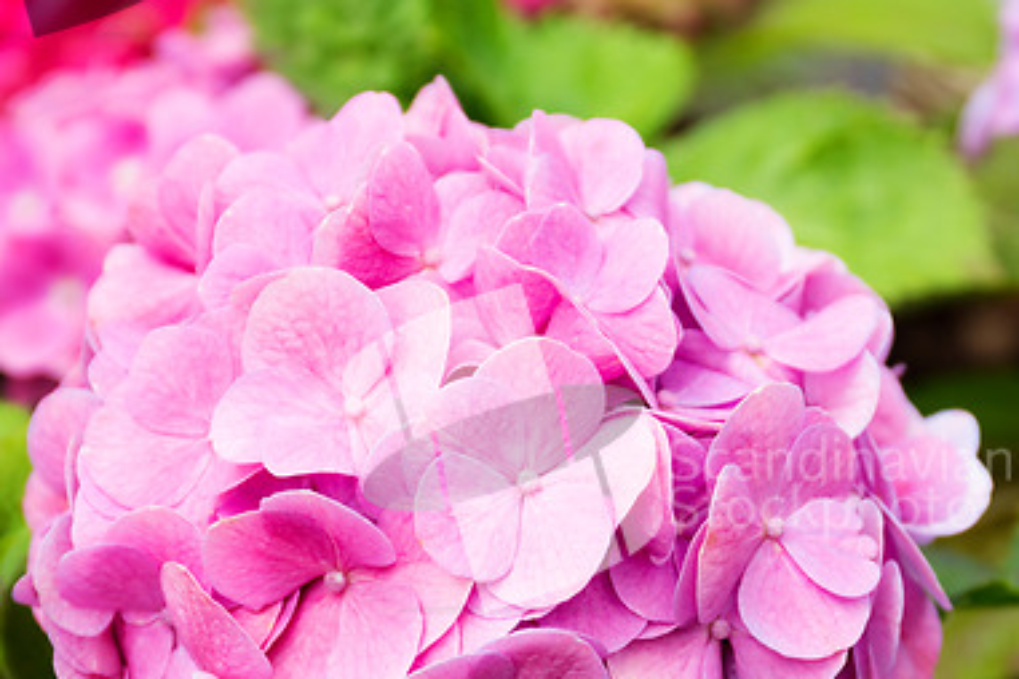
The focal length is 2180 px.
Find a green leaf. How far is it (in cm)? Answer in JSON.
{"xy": [851, 188], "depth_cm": 50.9}
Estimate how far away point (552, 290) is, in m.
0.320
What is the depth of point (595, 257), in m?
0.330
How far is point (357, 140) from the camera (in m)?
0.350
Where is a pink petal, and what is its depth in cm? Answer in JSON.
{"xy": [290, 546], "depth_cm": 30.7}
